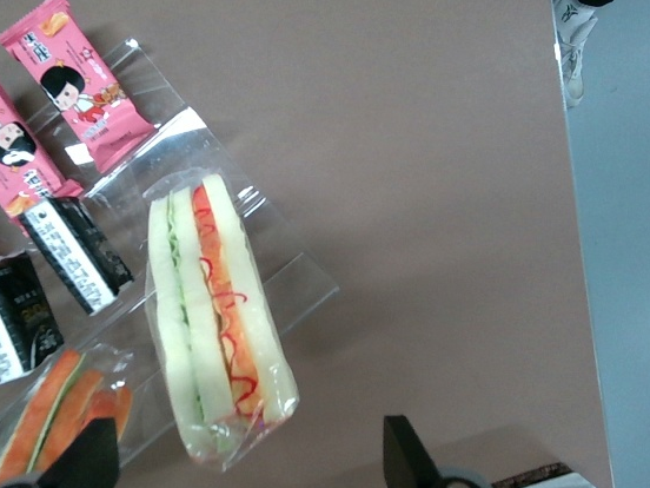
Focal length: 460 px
### sideways offset the small black packet at 74,246 vs gripper
Report lengths in inches.
left: 4.6

### How far forward, along the gripper's axis, is the small black packet at 74,246 from the tips of the jaws? Report lengths in inches. Leave out the unit.
4.9

### As viewed from the wrist camera, by how much is the small black packet at 74,246 above or below the gripper's line? Report lengths in inches.
up: 1.9

